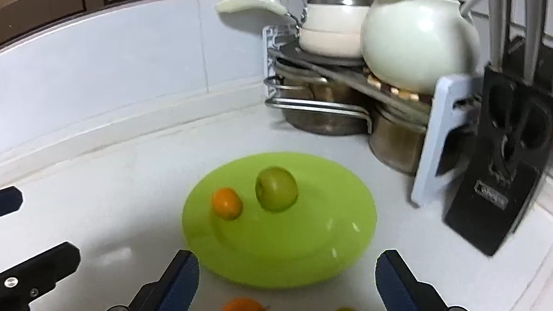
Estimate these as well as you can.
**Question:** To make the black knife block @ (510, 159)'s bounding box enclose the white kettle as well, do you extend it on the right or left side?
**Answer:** left

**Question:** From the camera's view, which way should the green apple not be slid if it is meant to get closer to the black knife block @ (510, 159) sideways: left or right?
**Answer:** left

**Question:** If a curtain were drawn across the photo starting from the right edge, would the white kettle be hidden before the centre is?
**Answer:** yes

